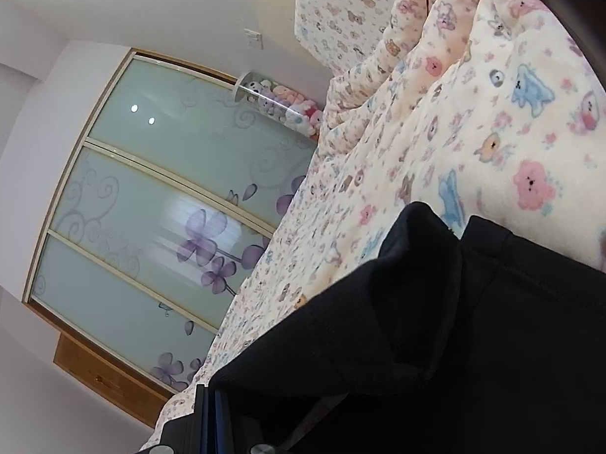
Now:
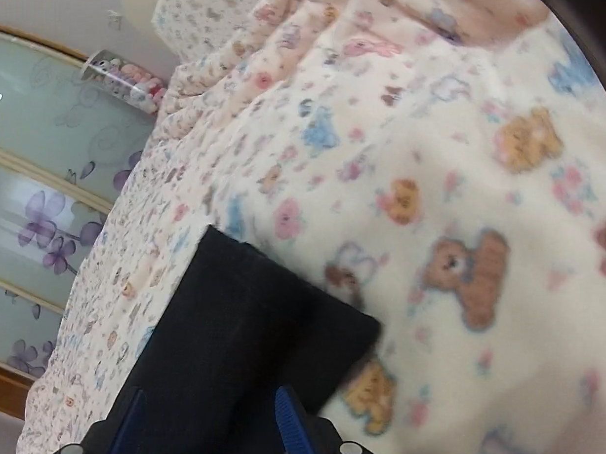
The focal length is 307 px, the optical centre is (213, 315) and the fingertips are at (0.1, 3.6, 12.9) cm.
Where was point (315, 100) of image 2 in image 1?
[502, 68]
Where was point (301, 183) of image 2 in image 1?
[533, 143]
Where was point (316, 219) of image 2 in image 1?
[571, 178]
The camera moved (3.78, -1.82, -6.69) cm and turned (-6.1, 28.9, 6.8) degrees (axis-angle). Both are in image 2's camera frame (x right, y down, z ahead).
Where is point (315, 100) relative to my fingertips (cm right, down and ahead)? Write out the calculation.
In image 1: (502, 68)
Lens distortion: too large to triangulate
Depth by eye ≈ 19.3 cm
Right of the camera ≈ 8.3 cm
Down from the camera ≈ -17.5 cm
From the fingertips = (right, down, depth) - fingertips = (8.3, -17.5, 19.3) - (0.1, 3.6, 12.9) = (8.2, -21.1, 6.4) cm
Between the fingers? no
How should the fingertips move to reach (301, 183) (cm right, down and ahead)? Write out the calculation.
In image 1: (533, 143)
Lens distortion: too large to triangulate
Depth by eye ≈ 18.1 cm
Right of the camera ≈ 5.7 cm
Down from the camera ≈ -8.6 cm
From the fingertips = (right, down, depth) - fingertips = (5.7, -8.6, 18.1) - (0.1, 3.6, 12.9) = (5.6, -12.2, 5.2) cm
Between the fingers? no
